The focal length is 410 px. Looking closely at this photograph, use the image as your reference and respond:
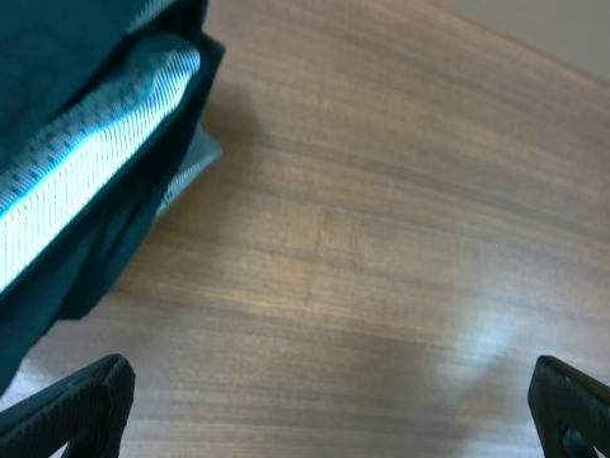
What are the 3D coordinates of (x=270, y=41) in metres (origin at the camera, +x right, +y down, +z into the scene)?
(-0.033, -0.180, 0.398)

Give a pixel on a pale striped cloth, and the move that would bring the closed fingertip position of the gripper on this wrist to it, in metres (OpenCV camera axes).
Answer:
(66,191), offset (-0.111, -0.051, 0.095)

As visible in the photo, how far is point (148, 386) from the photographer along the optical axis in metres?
0.303

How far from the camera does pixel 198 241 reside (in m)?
0.337

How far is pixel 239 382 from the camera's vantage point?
12.59 inches

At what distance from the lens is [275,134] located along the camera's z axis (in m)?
0.377

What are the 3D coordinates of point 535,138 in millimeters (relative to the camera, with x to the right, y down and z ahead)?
(272, -107, 467)

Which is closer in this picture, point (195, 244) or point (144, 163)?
point (144, 163)

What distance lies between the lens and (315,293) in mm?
353

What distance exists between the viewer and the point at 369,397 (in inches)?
13.52

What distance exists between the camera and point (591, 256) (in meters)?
0.450

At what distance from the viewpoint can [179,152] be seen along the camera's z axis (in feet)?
0.798

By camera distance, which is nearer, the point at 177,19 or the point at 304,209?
the point at 177,19

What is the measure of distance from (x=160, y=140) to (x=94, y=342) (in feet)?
0.535

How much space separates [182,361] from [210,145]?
161 millimetres

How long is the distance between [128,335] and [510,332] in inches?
13.57

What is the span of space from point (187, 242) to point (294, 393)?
0.147 m
